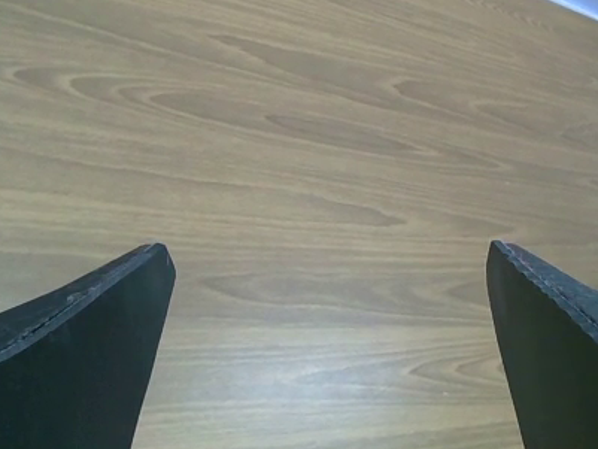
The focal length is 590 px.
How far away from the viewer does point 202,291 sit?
41.3 centimetres

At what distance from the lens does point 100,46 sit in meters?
0.45

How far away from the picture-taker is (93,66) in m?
0.45

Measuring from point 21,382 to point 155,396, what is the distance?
30.3cm

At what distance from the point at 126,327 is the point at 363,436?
333 millimetres

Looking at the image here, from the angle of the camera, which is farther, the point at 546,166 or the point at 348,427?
the point at 546,166

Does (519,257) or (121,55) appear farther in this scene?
(121,55)

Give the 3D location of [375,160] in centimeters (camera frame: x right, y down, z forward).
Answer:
(7.0, -5.9, 52.8)

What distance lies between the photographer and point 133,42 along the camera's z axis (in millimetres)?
467

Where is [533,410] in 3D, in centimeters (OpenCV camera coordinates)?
(4.6, 3.7, 11.3)

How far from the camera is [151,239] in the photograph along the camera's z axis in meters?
0.41

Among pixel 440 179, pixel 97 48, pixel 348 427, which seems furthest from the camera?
pixel 440 179

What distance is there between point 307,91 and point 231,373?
0.26 m

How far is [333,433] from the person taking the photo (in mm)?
413

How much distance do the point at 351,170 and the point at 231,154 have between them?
10.9 centimetres

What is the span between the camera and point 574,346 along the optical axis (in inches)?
3.57

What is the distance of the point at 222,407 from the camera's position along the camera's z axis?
389 millimetres

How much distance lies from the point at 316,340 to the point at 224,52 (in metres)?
0.26

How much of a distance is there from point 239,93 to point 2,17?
180 millimetres

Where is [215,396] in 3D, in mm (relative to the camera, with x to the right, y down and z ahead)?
(-53, 111, 390)

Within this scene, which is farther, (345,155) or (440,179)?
(440,179)

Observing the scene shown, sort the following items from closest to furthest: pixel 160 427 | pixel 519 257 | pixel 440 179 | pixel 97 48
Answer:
pixel 519 257
pixel 160 427
pixel 97 48
pixel 440 179

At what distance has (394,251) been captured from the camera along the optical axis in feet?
1.63
